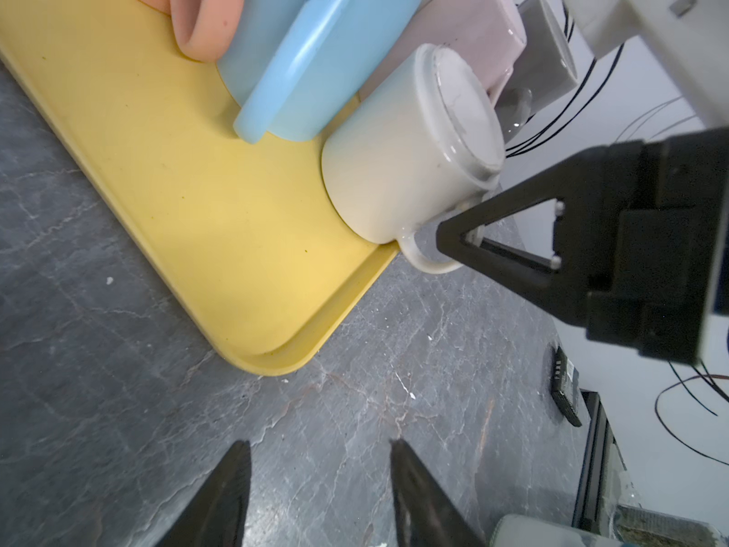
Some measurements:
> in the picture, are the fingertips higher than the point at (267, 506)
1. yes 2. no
1
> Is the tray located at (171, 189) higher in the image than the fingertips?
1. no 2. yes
2
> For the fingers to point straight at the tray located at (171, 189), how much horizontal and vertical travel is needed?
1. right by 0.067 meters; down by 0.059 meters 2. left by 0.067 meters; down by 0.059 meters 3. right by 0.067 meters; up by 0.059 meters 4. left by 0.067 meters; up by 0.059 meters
4
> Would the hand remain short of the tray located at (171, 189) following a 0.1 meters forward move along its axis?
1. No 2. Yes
1
